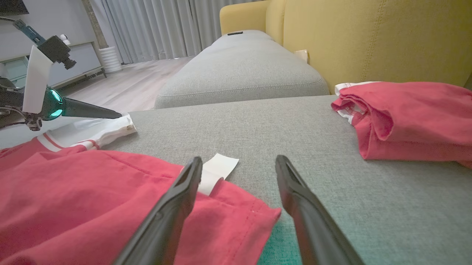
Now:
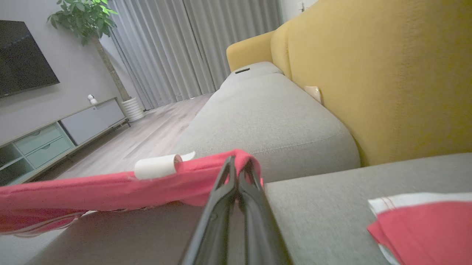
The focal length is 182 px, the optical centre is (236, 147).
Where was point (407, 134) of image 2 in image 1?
hidden
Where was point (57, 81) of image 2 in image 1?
[26, 12]
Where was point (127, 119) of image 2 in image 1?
[103, 69]
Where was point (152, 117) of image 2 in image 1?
[131, 71]
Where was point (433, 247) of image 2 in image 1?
[369, 89]
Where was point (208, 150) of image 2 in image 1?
[205, 82]
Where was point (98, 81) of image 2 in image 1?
[72, 21]
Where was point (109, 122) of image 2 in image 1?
[83, 68]
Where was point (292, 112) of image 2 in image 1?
[282, 63]
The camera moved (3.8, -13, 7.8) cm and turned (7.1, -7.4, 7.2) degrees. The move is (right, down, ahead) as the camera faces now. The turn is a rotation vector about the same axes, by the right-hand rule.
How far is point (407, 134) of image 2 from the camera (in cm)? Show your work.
Match in image 1: hidden, so can't triangulate
Depth ≈ 34.5 cm
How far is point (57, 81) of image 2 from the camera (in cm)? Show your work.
Match in image 1: (26, 12)
Lens distortion: too large to triangulate
Depth ≈ 217.8 cm
